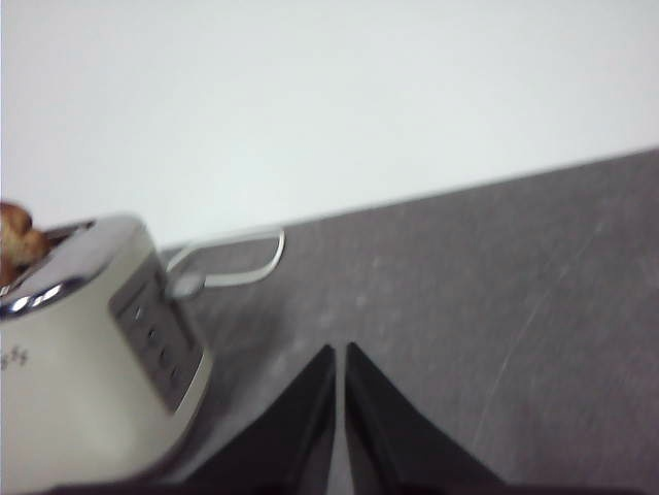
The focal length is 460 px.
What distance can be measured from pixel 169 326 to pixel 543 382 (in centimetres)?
29.8

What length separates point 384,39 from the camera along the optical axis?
0.638 meters

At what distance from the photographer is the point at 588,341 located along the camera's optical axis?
0.385 m

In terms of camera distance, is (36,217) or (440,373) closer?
(440,373)

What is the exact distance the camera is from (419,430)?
7.9cm

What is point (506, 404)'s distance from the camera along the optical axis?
1.147 feet

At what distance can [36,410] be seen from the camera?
310 mm

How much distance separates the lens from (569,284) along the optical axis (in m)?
0.459

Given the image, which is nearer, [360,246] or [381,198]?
[360,246]

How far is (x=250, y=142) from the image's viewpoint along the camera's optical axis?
2.337 feet

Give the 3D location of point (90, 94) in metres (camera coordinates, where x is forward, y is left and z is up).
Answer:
(0.688, 0.365, 0.224)

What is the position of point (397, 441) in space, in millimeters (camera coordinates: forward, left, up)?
(75, -10, -32)

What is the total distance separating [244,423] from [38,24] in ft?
2.037

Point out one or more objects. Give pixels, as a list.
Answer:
- white cable (245, 277)

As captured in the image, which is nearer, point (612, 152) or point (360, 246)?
point (360, 246)

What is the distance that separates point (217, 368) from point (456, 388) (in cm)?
24.2

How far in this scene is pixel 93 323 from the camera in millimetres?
304

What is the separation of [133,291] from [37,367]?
0.075 metres
